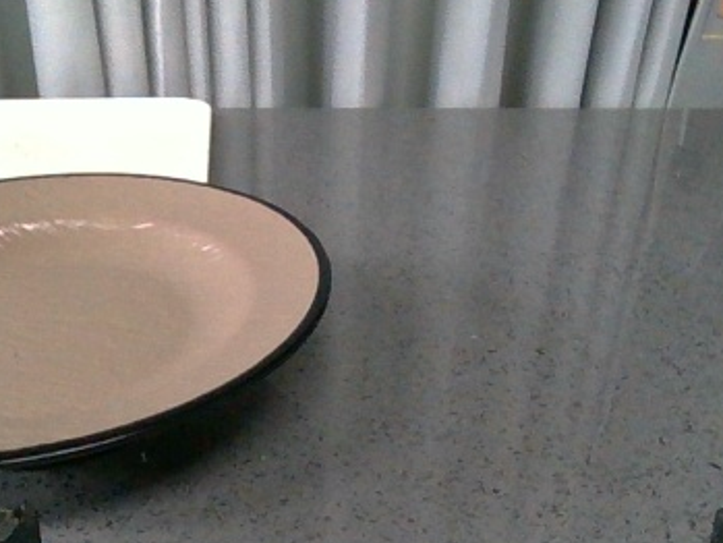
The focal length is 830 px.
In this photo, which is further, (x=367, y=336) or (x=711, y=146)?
(x=711, y=146)

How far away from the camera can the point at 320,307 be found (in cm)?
29.5

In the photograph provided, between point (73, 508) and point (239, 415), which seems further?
point (239, 415)

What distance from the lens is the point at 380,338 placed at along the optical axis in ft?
1.236

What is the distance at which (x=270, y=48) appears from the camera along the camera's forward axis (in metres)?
0.716

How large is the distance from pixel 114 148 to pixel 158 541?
0.407 metres

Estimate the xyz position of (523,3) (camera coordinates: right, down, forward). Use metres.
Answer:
(0.137, -0.229, 0.746)

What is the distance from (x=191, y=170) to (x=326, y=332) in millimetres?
229

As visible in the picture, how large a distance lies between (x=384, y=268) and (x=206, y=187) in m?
0.108

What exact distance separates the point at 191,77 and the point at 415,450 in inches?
20.01

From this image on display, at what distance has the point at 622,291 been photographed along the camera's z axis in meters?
0.433

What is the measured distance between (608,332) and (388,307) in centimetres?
10.3

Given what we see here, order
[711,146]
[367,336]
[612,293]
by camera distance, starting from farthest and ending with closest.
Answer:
[711,146] > [612,293] > [367,336]

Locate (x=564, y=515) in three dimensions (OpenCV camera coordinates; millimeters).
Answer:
(68, 82, 277)

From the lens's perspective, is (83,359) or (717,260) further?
(717,260)

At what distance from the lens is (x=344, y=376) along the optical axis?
0.347 metres

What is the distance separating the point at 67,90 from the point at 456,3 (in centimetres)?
34.2

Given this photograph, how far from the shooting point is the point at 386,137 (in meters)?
0.670

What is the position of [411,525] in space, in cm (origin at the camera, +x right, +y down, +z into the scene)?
(1.6, 8.3, 26.6)

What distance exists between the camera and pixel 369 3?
714mm

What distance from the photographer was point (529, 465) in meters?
0.299

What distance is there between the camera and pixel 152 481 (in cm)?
27.8

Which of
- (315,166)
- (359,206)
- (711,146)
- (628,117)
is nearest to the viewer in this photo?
(359,206)
